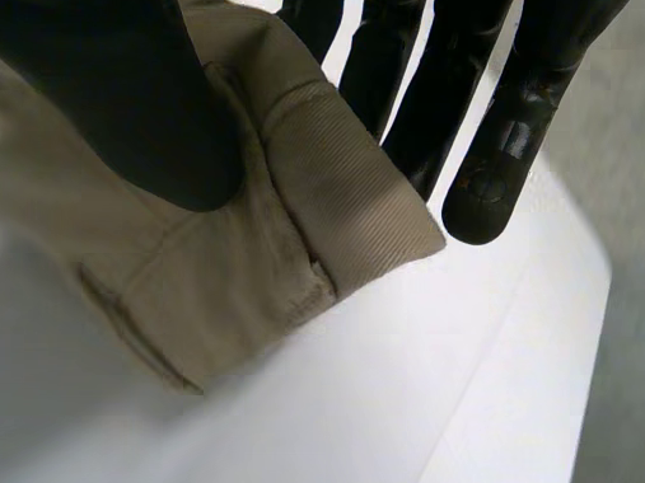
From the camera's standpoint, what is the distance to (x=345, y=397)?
269mm

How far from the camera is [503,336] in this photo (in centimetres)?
40.5

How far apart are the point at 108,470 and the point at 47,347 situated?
5.0cm

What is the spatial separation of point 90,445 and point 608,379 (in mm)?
792

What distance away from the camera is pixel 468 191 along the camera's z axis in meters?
0.117

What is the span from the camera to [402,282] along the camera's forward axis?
13.34 inches

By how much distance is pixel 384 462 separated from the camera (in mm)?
275

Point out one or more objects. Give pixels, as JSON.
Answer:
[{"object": "waistband", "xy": [302, 221]}]

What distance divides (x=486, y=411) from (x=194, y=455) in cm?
22.8

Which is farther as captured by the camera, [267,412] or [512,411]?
[512,411]

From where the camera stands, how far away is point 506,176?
0.115 m

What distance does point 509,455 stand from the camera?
35.6cm

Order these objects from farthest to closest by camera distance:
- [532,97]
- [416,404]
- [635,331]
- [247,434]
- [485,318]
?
[635,331], [485,318], [416,404], [247,434], [532,97]

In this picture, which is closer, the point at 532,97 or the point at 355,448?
the point at 532,97

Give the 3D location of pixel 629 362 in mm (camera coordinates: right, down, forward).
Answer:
(450, 178, 736)

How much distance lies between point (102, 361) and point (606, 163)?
66.2 centimetres

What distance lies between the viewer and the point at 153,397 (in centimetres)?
20.0

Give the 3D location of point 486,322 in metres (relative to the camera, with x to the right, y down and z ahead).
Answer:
(0.129, 0.063, 0.395)
